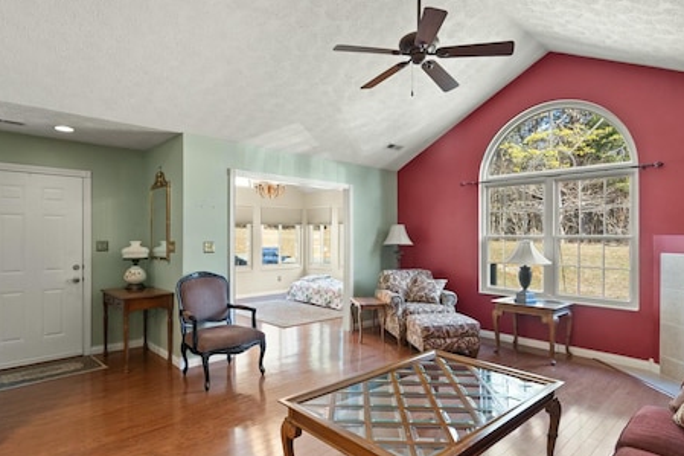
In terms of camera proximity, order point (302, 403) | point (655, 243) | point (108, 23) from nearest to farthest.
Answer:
point (302, 403), point (108, 23), point (655, 243)

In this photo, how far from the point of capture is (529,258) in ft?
14.3

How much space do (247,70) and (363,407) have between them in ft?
9.30

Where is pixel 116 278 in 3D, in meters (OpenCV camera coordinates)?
(-2.63, 0.59, 4.59)

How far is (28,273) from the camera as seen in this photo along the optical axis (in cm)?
401

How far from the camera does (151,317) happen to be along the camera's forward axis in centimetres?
455

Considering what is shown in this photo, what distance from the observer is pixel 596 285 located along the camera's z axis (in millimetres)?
4369

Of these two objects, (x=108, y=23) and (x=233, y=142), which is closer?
(x=108, y=23)

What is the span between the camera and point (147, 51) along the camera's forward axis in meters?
3.00

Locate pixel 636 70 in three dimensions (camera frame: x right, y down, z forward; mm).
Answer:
(2917, -1551, 4071)

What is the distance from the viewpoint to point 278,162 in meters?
4.77

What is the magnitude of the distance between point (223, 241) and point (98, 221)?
1485 mm

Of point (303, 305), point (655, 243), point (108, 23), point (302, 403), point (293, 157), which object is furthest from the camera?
point (303, 305)

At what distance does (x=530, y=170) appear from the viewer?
15.7 feet

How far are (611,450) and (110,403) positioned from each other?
3.57 m

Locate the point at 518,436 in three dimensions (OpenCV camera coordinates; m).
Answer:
(1.17, 1.39, 2.61)

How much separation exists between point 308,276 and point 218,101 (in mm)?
5318

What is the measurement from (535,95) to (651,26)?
6.11 feet

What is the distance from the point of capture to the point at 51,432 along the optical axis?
2.62m

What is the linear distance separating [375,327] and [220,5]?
14.3 ft

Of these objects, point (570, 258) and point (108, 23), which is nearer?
point (108, 23)

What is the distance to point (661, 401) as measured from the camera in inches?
125
